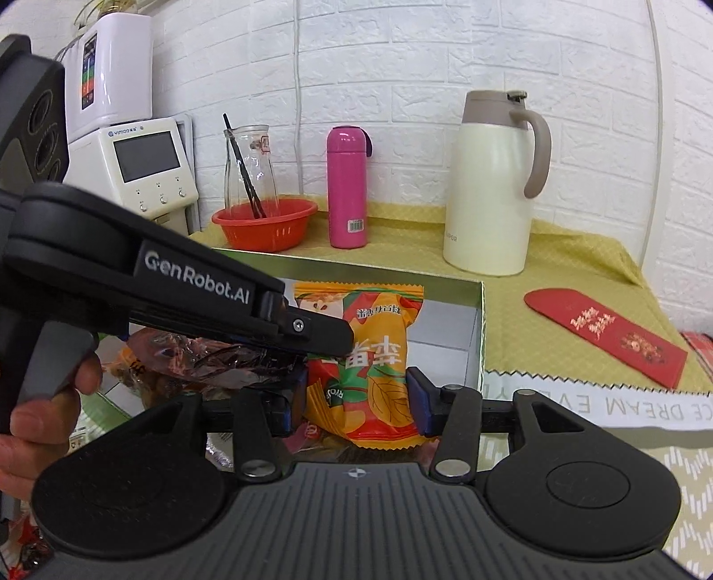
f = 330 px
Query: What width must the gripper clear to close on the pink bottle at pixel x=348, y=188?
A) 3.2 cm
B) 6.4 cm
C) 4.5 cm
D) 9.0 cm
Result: B)
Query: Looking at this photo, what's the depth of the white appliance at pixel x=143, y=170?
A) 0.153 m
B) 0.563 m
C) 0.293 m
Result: B)
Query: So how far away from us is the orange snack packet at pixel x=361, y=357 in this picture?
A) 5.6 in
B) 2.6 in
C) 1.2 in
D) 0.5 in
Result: A)
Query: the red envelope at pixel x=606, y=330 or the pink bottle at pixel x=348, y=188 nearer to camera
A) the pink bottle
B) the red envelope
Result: B)
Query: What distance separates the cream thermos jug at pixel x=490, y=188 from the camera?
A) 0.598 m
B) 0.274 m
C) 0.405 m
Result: C)
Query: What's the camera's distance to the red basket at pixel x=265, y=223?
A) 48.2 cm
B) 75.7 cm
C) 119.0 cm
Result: A)
